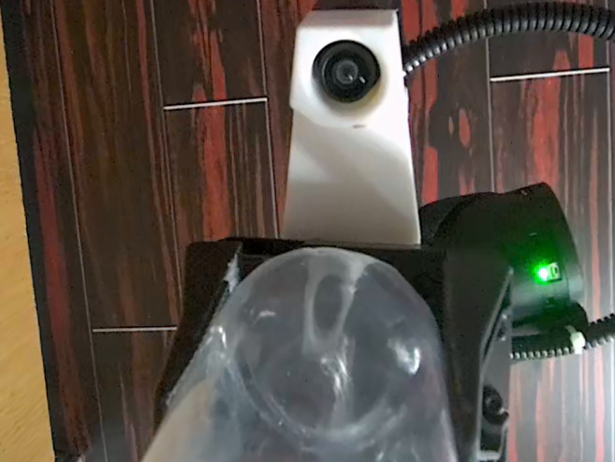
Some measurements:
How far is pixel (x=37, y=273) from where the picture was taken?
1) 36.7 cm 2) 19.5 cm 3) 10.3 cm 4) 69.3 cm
4)
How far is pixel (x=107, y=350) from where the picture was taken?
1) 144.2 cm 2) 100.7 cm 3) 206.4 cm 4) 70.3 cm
4)
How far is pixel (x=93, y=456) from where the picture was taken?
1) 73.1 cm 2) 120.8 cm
1)
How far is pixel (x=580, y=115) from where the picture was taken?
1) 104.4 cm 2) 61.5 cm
2)
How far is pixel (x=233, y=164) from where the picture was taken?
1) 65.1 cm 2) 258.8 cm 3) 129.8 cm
1)
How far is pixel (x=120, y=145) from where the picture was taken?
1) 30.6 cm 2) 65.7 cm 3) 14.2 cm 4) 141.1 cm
2)
